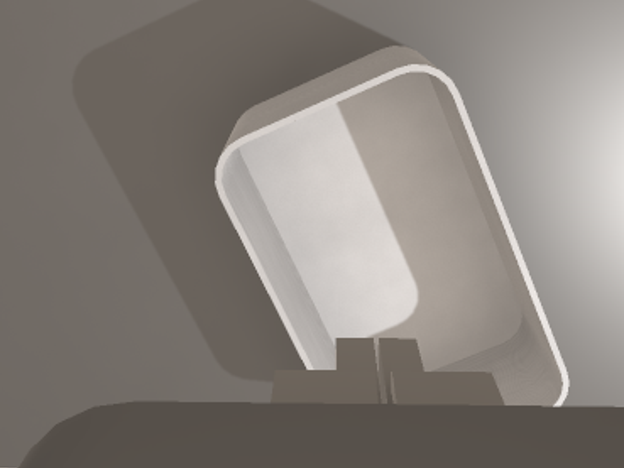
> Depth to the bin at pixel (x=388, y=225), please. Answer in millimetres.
371 mm.
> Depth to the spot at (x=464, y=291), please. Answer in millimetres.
382 mm.
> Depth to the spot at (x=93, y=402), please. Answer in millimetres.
406 mm.
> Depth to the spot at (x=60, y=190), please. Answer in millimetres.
368 mm.
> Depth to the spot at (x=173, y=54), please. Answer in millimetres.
347 mm.
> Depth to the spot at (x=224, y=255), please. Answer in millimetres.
379 mm.
